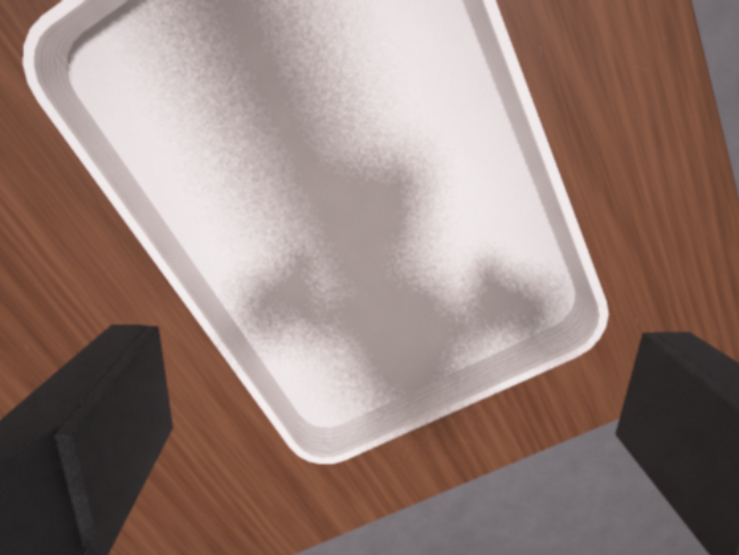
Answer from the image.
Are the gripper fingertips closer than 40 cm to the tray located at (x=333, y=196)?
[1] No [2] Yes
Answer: 2
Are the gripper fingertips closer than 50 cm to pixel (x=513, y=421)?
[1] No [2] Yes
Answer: 2
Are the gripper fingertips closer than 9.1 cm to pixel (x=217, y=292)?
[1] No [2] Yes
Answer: 1
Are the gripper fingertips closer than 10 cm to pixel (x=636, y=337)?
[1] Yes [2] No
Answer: 2
